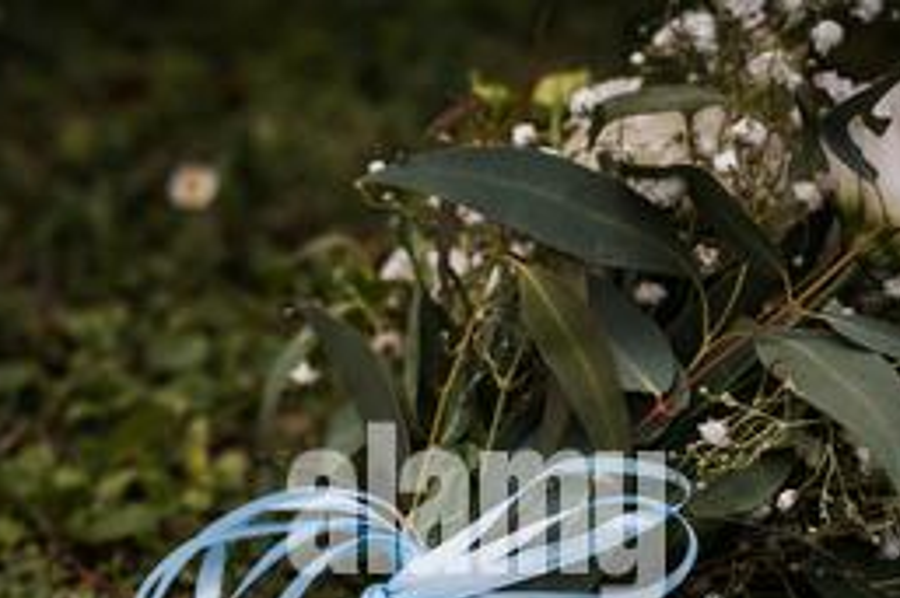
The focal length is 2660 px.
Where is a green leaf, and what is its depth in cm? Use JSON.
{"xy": [548, 204], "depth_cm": 80.0}
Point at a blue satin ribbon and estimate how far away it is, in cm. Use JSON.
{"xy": [411, 589], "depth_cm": 80.0}
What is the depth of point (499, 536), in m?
0.808
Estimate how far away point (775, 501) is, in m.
0.813
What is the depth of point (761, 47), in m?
0.829
